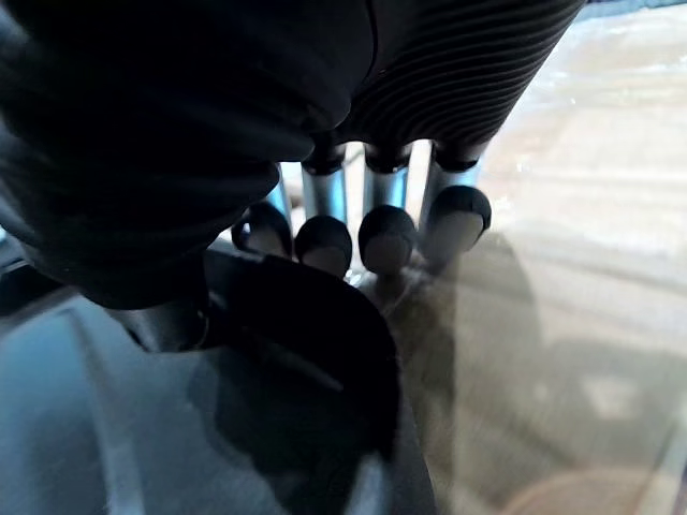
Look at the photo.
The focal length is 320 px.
> Give the depth of the point at (476,235) relative to the camera. I need it in mm. Return JSON.
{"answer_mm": 112}
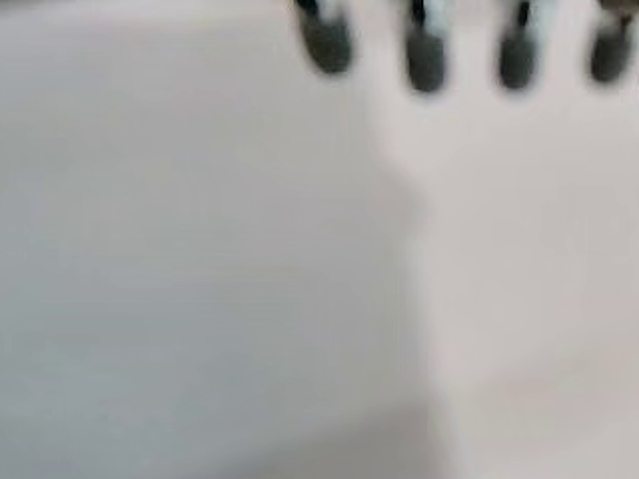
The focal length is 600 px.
> Give the depth of the point at (390,198) relative to the camera. I need it in mm. Return JSON.
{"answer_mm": 520}
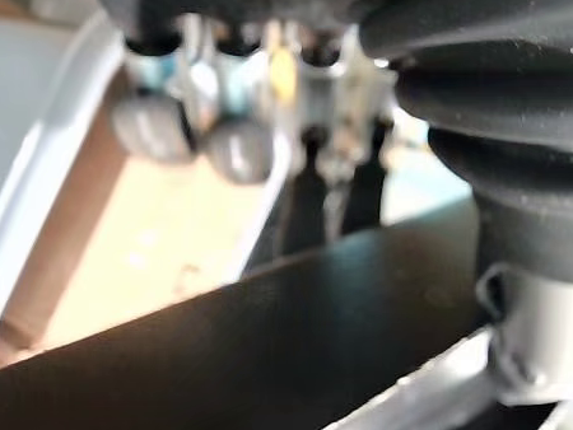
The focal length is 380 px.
> Give the depth of the point at (395,64) relative to the camera. I need it in mm. Return JSON.
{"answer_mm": 83}
